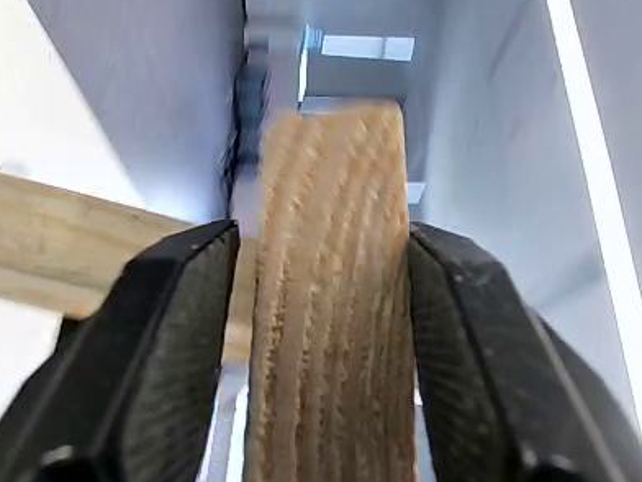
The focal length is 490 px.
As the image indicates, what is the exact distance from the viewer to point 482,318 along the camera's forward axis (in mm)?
64

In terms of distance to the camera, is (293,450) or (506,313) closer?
(506,313)

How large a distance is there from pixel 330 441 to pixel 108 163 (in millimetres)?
543

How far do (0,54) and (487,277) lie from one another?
15.93 inches

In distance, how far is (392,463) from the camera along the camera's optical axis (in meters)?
0.086

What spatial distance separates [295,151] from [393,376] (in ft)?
0.154

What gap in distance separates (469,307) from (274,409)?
0.041 m

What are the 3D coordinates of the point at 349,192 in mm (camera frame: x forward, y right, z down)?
(97, 6, -10)

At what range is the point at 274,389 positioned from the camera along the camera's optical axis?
8.9 cm

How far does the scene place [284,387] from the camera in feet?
0.292

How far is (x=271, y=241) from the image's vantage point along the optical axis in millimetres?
93

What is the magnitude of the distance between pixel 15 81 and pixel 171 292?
15.41 inches

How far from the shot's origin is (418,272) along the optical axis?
87 millimetres

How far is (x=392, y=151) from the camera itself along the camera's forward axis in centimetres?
10.1

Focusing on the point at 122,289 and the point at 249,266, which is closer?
the point at 122,289

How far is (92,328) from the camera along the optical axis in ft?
0.206

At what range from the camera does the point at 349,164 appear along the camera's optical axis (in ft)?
0.325

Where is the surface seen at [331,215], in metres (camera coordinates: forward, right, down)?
(0.095, 0.002, -0.005)

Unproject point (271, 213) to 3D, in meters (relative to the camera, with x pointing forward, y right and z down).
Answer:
(0.095, -0.010, -0.005)
